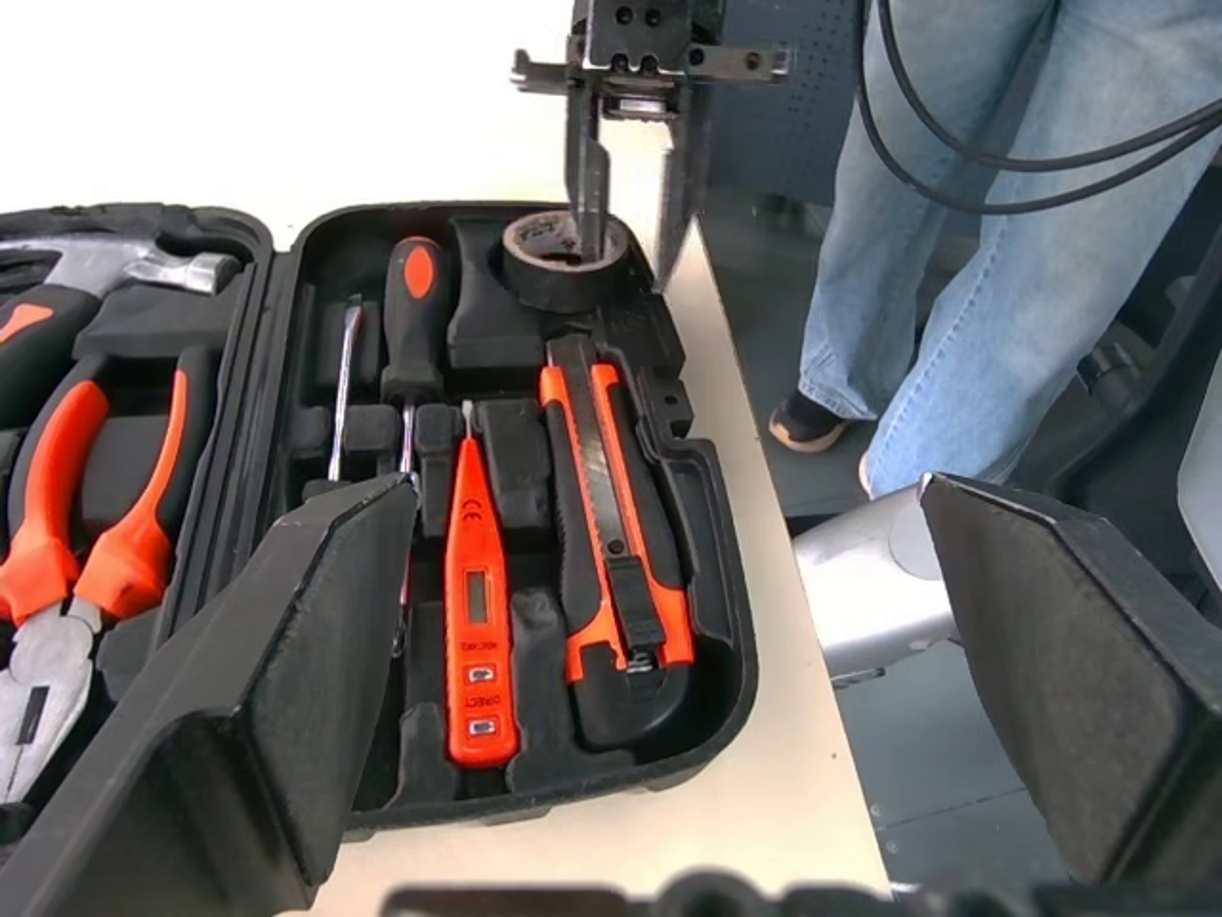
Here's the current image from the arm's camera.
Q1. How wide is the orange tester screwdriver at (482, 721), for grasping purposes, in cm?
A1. 1.7 cm

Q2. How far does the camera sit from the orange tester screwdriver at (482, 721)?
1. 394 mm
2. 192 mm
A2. 2.

